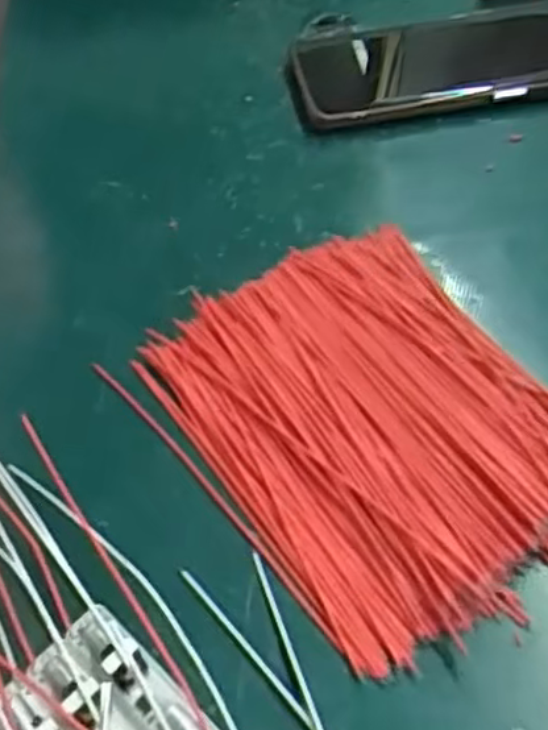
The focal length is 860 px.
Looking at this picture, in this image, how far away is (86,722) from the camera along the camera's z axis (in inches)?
9.81

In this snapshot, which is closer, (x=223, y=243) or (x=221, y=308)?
(x=221, y=308)

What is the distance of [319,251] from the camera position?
35.9cm

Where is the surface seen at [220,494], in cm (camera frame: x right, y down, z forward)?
(-1.9, 4.5, 30.3)

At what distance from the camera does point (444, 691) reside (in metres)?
0.26

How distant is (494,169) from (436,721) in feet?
0.81

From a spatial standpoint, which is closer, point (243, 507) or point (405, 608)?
point (405, 608)

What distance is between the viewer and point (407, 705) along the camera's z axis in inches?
10.29

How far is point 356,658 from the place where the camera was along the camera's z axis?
0.884 ft

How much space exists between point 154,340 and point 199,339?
0.063 ft

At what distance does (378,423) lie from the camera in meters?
0.31

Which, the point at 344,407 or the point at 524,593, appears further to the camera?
the point at 344,407

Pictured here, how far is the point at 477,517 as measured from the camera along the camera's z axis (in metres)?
0.28

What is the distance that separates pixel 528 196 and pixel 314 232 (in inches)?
3.88

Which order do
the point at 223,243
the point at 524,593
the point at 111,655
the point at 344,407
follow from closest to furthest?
the point at 111,655 → the point at 524,593 → the point at 344,407 → the point at 223,243

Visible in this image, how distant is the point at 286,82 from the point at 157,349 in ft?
0.65

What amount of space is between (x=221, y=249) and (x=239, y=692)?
0.623 ft

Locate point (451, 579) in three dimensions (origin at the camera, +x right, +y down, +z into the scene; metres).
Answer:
(0.054, 0.065, 0.272)

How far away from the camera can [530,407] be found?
308 mm

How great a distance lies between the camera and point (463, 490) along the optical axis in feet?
0.95

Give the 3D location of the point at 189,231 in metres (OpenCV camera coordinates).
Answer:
(-0.039, -0.062, 0.390)

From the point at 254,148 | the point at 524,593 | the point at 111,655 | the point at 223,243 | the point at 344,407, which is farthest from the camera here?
the point at 254,148

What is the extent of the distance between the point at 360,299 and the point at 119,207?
136mm
